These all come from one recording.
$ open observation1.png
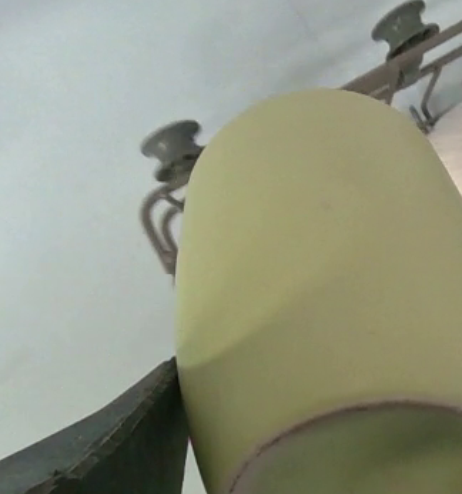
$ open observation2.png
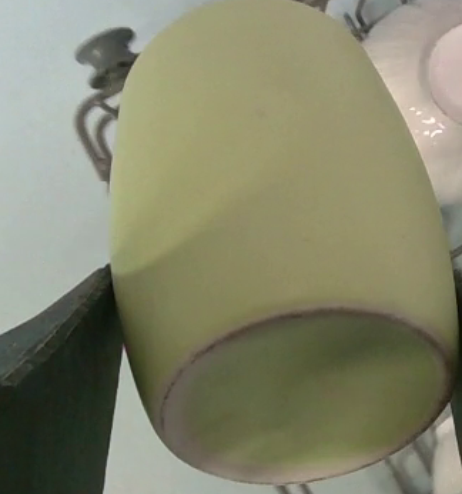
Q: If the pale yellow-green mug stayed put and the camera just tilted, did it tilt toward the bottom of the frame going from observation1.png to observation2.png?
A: yes
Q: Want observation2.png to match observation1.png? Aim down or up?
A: up
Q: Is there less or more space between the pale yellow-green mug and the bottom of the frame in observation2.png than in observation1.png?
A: more
